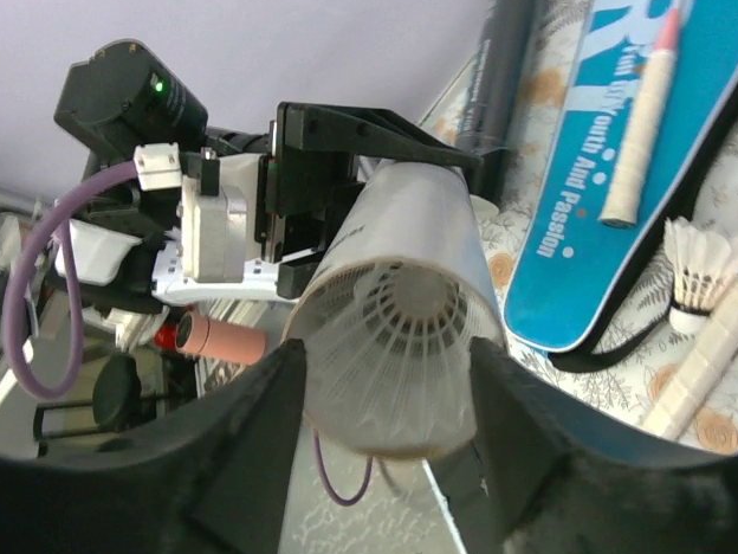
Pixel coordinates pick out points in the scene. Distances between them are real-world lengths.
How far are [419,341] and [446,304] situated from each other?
17 millimetres

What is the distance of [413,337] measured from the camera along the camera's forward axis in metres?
0.186

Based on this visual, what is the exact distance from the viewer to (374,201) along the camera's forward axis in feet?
0.706

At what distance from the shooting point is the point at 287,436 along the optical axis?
0.420ft

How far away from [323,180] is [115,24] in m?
0.466

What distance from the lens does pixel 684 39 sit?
449mm

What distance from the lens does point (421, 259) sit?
136 millimetres

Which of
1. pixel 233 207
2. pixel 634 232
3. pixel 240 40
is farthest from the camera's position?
pixel 240 40

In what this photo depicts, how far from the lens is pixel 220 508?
0.262 feet

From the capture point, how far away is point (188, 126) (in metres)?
0.304

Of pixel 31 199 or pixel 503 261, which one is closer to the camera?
pixel 503 261

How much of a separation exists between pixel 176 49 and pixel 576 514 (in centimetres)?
71.6

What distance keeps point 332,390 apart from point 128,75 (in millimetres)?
222

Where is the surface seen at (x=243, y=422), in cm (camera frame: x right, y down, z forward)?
(-2.2, 2.5, 9.0)

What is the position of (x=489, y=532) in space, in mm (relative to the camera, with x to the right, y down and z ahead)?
(112, 237, 466)

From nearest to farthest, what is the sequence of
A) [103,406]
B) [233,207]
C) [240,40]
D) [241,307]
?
[233,207], [240,40], [241,307], [103,406]

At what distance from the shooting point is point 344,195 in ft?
1.099

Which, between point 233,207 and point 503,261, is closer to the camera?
point 233,207

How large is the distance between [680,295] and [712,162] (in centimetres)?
12.4

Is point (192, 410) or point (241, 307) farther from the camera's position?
point (241, 307)

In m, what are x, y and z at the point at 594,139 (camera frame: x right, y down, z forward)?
(0.222, -0.136, 0.495)

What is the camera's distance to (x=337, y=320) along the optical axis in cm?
16.9

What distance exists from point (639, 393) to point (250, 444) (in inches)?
15.80
